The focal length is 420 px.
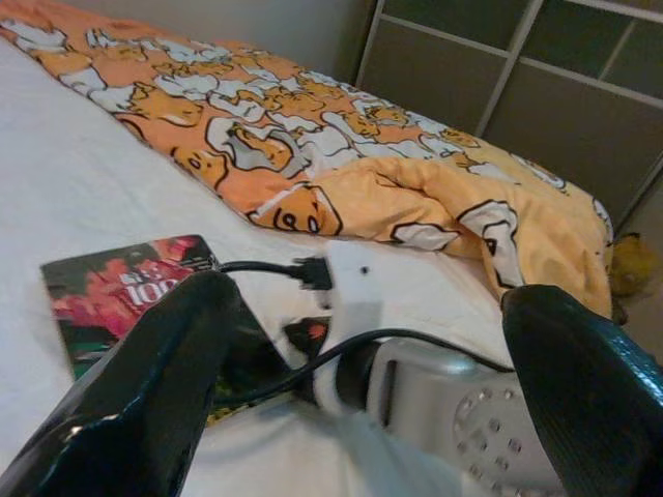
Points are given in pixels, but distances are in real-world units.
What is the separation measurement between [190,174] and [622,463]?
22.15 inches

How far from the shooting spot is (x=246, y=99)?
2.776ft

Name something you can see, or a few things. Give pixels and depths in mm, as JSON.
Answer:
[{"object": "book", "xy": [125, 291], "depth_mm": 330}]

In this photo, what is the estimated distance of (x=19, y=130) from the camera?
0.538m

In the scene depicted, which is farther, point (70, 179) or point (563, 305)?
point (70, 179)

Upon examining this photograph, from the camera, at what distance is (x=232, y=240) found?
1.517 ft

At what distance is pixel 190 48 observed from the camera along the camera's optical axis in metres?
1.086

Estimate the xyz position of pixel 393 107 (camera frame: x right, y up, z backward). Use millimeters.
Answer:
(145, 379, -1118)

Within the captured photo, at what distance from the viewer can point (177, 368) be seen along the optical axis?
0.068 m

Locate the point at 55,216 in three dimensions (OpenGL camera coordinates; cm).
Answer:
(-28.3, 3.3, -41.8)

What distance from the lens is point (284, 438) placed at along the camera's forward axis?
0.965 ft

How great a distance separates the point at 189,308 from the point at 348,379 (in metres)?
0.213

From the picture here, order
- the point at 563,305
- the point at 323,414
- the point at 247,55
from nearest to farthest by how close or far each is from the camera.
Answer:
the point at 563,305 → the point at 323,414 → the point at 247,55

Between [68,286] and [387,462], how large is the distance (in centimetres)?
27.5

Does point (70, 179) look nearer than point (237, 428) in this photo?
No

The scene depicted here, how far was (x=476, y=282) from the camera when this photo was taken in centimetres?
53.1

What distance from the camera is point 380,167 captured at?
631 millimetres

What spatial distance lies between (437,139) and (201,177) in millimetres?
615
